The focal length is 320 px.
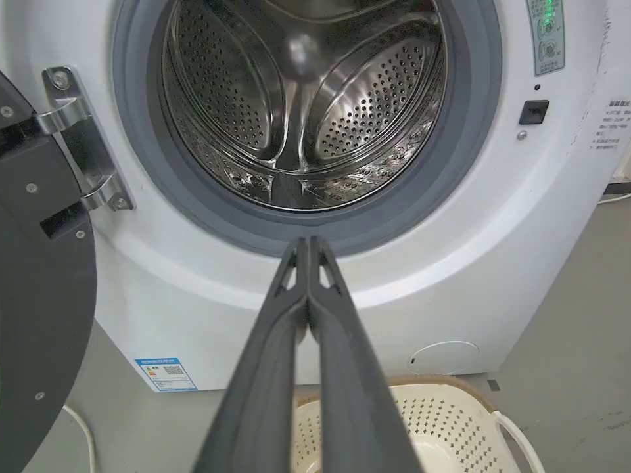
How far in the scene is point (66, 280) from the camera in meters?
0.284

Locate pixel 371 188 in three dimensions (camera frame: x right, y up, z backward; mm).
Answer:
(72, 64, -423)

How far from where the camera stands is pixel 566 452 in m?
0.484

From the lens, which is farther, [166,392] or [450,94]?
[166,392]

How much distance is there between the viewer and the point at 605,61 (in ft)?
0.794

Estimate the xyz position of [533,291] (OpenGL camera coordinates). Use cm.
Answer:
(28.6, -7.3, -41.8)

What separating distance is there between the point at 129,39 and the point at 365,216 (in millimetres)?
291

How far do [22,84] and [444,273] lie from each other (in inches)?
17.95

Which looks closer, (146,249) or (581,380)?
(146,249)

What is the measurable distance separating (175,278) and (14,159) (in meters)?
0.204

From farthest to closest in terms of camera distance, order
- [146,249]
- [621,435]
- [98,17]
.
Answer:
[621,435]
[146,249]
[98,17]

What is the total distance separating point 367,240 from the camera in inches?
14.83

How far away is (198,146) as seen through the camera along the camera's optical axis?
395 millimetres

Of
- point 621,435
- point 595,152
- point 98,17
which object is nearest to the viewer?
point 98,17

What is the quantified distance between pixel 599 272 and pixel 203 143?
914 mm

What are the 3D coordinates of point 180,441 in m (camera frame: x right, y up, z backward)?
(-0.227, -0.343, -0.535)

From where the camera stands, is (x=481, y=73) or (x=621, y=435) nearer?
(x=481, y=73)

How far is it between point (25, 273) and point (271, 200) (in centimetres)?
27.6

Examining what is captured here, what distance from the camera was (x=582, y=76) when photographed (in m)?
0.261

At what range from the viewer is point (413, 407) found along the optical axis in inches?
18.45

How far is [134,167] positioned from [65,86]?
0.280 feet

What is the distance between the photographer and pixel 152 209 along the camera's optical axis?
34.6 centimetres

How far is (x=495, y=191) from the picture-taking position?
34.1 centimetres
